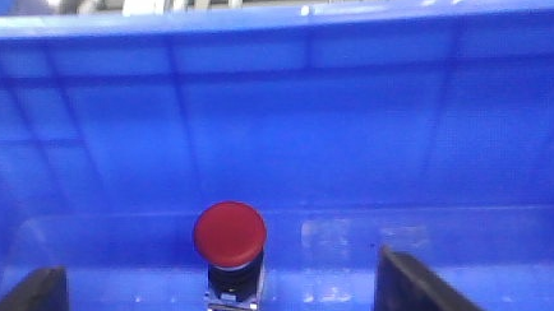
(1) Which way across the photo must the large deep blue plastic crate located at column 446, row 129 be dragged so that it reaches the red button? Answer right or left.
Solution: Left.
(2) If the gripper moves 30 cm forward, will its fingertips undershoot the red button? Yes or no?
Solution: No.
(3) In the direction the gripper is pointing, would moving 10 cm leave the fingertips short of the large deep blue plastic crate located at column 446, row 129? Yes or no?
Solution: Yes.
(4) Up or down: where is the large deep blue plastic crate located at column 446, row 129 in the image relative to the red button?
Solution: Up.
